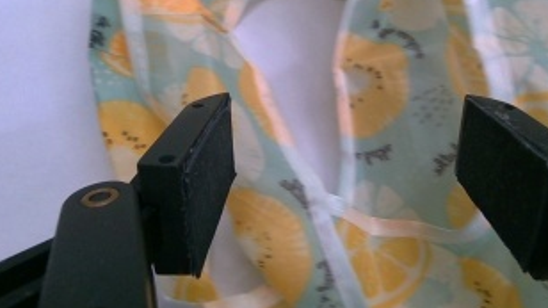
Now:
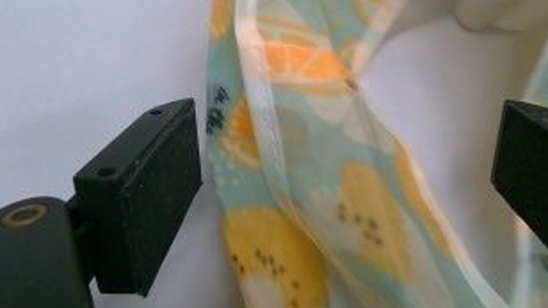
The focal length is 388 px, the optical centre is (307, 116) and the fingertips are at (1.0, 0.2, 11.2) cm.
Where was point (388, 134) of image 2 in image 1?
[239, 57]
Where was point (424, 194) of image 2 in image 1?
[264, 100]
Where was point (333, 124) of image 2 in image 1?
[185, 41]
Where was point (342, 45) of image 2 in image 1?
[215, 0]
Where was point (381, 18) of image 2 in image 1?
out of view
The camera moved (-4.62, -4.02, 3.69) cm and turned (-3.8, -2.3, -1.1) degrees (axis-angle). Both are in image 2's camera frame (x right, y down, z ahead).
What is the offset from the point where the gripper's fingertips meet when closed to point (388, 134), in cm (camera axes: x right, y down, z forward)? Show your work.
In image 1: (239, 57)
Lens distortion: small
Corrected for the turn = (239, 57) rotated by (3.8, 2.3, 1.1) degrees = (256, 30)
Parallax in x = 256 - 388 = -132 px
Pixels from centre = 256 - 307 = -51 px
Depth = (focal length * move right - pixels from centre * move ahead) / parallax = (388 * (-4.62) - (-51) * 3.69) / (-132) = (-1792.56 - (-188.19)) / (-132) = -1604.37 / (-132) = 12.2 cm
Right of the camera = (x - centre x) * depth / focal length = (388 - 307) * 12.2 / 388 = 2.5 cm
Down from the camera = (y - centre y) * depth / focal length = (134 - 116) * 12.2 / 388 = 0.6 cm
From the fingertips = (right, down, depth) - fingertips = (2.5, 0.6, 12.2) - (1.0, 0.2, 11.2) = (1.5, 0.4, 1.0) cm
Between the fingers? maybe
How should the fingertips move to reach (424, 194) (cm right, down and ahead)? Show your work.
In image 1: (264, 100)
Lens distortion: small
Corrected for the turn = (264, 100) rotated by (3.8, 2.3, 1.1) degrees = (280, 74)
Parallax in x = 280 - 424 = -144 px
Pixels from centre = 280 - 307 = -27 px
Depth = (focal length * move right - pixels from centre * move ahead) / parallax = (388 * (-4.62) - (-27) * 3.69) / (-144) = (-1792.56 - (-99.63)) / (-144) = -1692.93 / (-144) = 11.8 cm
Right of the camera = (x - centre x) * depth / focal length = (424 - 307) * 11.8 / 388 = 3.6 cm
Down from the camera = (y - centre y) * depth / focal length = (194 - 116) * 11.8 / 388 = 2.4 cm
From the fingertips = (right, down, depth) - fingertips = (3.6, 2.4, 11.8) - (1.0, 0.2, 11.2) = (2.6, 2.2, 0.6) cm
Between the fingers? no
